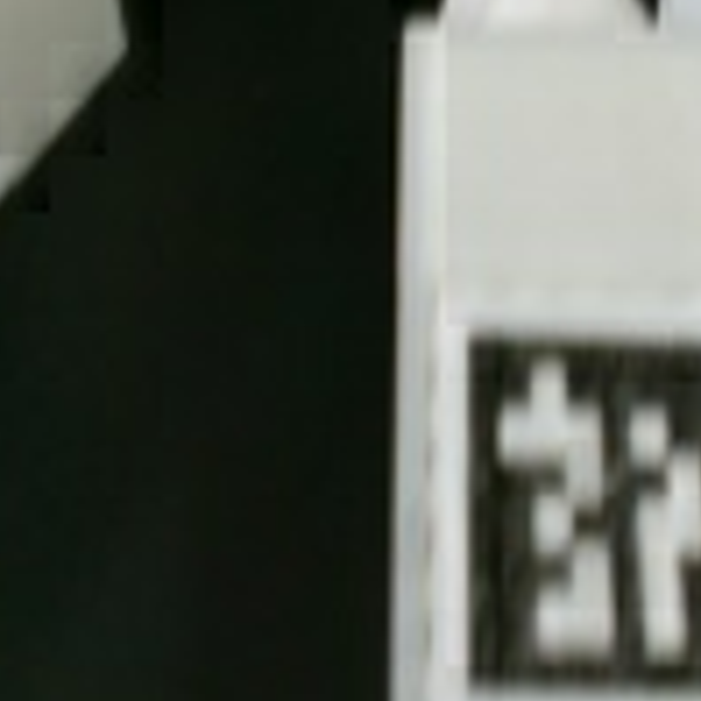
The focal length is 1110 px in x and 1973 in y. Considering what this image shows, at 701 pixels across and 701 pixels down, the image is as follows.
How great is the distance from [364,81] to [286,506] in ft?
0.139

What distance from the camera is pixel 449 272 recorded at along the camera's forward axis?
0.088m

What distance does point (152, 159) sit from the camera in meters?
0.144

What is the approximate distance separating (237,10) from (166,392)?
0.041 m

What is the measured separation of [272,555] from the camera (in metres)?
0.117

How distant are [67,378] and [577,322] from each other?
0.215 ft

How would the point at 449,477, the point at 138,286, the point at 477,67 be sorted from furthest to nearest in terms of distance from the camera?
the point at 138,286, the point at 477,67, the point at 449,477

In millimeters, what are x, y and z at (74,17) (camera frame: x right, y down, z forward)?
(-33, -23, 144)

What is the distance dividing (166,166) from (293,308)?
0.022 metres

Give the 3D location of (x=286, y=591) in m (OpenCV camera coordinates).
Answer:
(-0.006, 0.014, 0.115)

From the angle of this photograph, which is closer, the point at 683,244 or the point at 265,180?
the point at 683,244

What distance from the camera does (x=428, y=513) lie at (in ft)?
0.255

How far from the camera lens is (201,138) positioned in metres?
0.145

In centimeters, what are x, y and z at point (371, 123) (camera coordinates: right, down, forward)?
(0.3, -1.6, 14.5)

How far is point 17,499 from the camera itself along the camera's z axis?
12.2cm

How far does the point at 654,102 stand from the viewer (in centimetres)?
9.6

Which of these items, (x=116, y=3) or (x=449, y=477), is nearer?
(x=449, y=477)

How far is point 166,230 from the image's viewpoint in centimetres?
13.8

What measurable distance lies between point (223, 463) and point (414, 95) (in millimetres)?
36

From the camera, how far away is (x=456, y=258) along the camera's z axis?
0.291ft

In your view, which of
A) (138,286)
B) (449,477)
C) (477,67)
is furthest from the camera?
(138,286)

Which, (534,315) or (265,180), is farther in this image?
(265,180)
